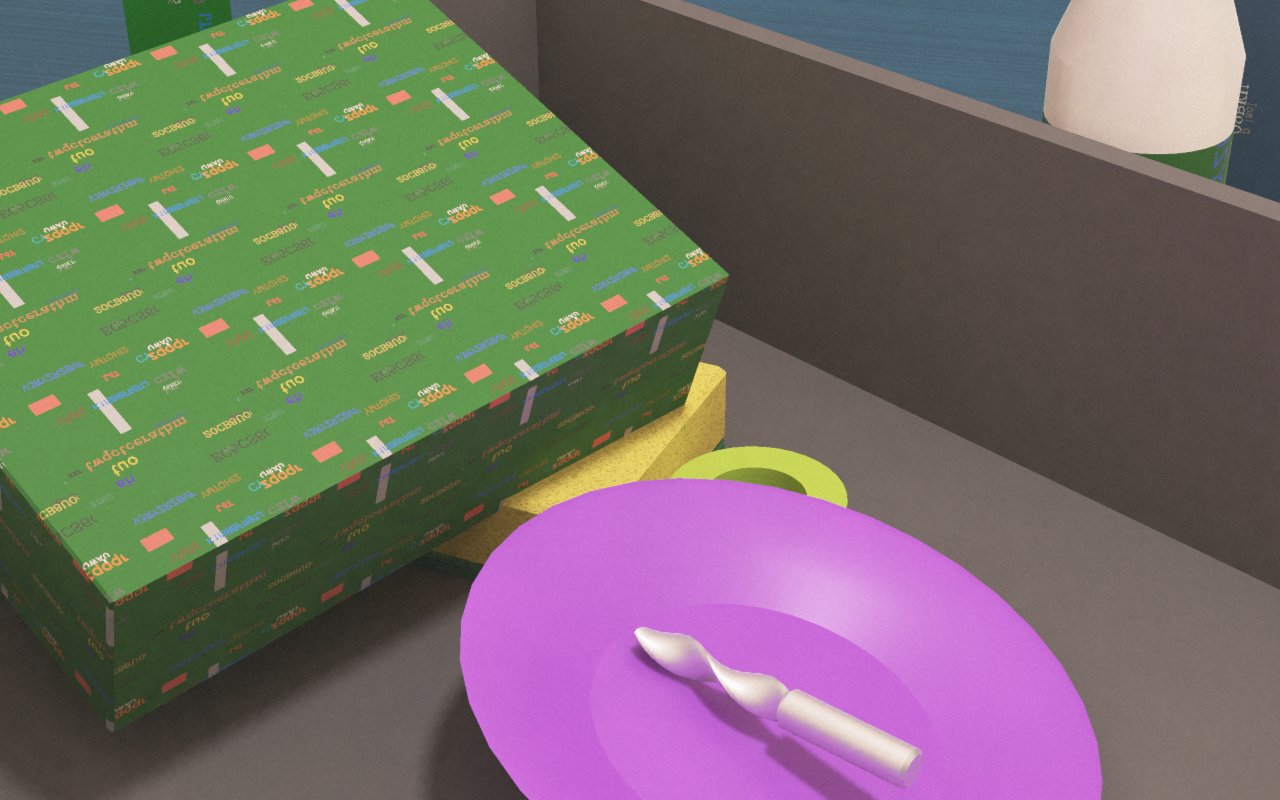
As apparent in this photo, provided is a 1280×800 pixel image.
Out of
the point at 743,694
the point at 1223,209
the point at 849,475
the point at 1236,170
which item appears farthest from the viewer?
the point at 1236,170

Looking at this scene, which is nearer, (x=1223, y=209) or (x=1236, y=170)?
(x=1223, y=209)

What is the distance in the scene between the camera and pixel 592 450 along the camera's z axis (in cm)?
58.7

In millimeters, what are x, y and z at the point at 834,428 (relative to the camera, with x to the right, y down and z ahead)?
(68, 10, 665)

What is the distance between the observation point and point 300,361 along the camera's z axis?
513 millimetres

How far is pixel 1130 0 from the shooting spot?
22.67 inches

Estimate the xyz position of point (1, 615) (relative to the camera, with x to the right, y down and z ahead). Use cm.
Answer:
(-19.3, 6.5, 57.6)

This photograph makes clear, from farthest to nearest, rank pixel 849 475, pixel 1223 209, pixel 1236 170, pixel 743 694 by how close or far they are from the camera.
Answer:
1. pixel 1236 170
2. pixel 849 475
3. pixel 1223 209
4. pixel 743 694

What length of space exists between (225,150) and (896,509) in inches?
9.47

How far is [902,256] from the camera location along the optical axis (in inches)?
25.54

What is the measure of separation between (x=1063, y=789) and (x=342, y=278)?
0.239 m

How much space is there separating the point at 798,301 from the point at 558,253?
158 mm

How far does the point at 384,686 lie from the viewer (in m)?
0.546

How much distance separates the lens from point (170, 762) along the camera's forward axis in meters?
0.519

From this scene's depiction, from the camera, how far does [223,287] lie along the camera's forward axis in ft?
1.721

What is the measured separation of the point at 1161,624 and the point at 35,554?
0.321 meters

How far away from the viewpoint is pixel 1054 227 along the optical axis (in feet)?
1.955

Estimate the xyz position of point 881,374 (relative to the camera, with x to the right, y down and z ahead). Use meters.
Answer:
(0.086, -0.009, 0.677)

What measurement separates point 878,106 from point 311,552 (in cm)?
25.0

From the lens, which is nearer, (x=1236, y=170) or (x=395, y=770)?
(x=395, y=770)

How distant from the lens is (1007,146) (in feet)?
1.962

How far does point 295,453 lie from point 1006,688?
8.03 inches

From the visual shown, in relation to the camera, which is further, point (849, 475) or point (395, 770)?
point (849, 475)
